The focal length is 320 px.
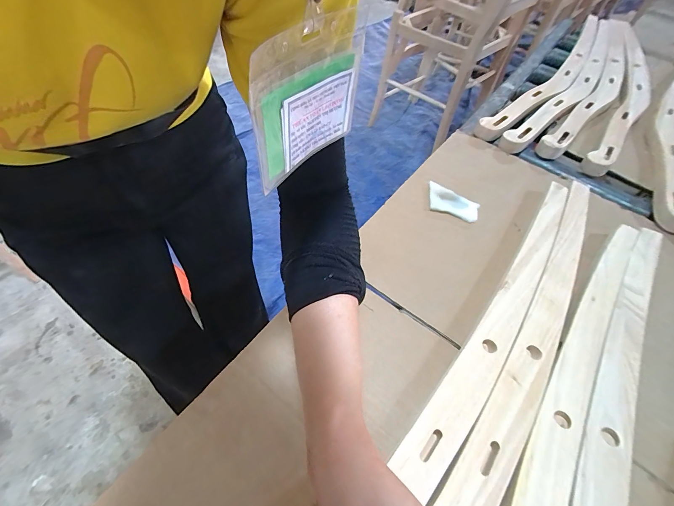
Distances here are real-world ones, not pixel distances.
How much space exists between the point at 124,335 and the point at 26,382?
854mm

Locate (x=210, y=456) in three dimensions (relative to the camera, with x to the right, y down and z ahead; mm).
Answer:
(-142, 228, 360)

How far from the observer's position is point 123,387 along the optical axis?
3.428 ft

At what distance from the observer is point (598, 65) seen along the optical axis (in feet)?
3.08

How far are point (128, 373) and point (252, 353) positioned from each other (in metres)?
0.92

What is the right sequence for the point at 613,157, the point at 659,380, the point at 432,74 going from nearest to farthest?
the point at 659,380 → the point at 613,157 → the point at 432,74

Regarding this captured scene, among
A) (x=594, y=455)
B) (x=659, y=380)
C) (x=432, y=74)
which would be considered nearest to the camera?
(x=594, y=455)

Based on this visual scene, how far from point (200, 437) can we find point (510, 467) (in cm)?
34.3

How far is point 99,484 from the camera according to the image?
0.90 m

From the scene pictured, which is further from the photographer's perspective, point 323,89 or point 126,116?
point 126,116

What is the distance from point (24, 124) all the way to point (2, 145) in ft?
0.08

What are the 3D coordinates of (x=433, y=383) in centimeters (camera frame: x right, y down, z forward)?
(12.4, 16.7, 41.1)

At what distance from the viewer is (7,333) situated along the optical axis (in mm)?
1107

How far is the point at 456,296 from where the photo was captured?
18.84 inches

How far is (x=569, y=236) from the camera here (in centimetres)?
53.2

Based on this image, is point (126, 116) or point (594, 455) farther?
point (594, 455)

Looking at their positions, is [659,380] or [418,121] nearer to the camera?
[659,380]

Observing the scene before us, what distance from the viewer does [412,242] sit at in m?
0.55

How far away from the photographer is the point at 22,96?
0.18 m

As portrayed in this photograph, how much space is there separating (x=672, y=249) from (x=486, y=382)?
492 millimetres

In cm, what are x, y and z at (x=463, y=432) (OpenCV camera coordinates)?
(13.9, 19.8, 35.5)

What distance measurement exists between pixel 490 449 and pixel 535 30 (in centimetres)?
261.3

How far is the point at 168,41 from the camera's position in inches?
7.34
